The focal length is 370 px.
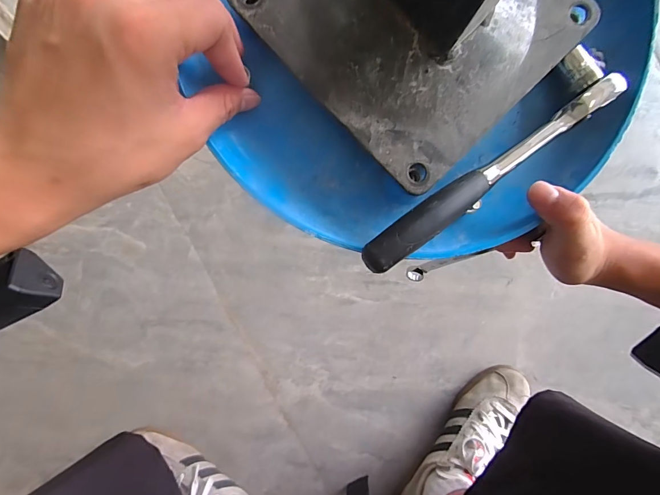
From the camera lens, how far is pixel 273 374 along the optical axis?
551mm

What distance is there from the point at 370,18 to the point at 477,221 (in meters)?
0.141

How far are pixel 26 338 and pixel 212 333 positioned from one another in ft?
0.856

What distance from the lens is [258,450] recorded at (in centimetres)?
54.7

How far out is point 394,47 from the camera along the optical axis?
0.667ft

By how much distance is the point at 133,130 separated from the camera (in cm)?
16.5

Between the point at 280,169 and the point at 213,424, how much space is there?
0.459 m

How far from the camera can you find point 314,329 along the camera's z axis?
55.6cm

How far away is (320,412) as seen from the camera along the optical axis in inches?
21.77

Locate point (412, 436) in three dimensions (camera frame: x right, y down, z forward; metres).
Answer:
(0.125, 0.283, 0.551)

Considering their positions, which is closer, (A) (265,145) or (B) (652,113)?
(A) (265,145)

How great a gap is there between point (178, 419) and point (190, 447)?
4.6 centimetres

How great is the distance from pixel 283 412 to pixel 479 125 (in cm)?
48.0

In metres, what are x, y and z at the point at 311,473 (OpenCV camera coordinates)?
(-0.026, 0.334, 0.551)

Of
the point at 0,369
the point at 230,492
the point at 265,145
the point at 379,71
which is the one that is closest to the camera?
the point at 379,71

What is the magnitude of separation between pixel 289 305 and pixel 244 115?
0.362 metres

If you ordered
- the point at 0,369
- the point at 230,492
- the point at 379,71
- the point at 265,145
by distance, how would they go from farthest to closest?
the point at 0,369 → the point at 230,492 → the point at 265,145 → the point at 379,71

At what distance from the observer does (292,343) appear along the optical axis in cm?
55.3

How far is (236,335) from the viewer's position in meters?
0.560

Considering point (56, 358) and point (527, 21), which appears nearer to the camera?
point (527, 21)

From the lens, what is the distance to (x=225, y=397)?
0.552 meters

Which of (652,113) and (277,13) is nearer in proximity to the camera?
(277,13)

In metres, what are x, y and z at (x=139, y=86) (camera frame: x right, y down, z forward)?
(-0.078, -0.066, 0.156)
